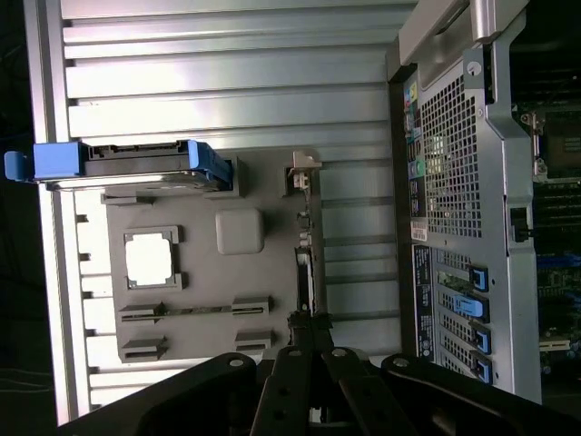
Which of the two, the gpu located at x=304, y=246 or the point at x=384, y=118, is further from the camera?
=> point at x=384, y=118
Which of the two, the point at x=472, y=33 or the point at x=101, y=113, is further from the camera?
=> point at x=101, y=113
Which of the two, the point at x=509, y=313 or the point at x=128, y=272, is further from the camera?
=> point at x=128, y=272
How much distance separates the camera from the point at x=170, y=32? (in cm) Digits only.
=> 36.7
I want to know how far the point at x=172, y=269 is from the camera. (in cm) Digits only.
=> 35.3
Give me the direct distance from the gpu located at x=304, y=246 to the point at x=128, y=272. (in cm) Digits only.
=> 18.0
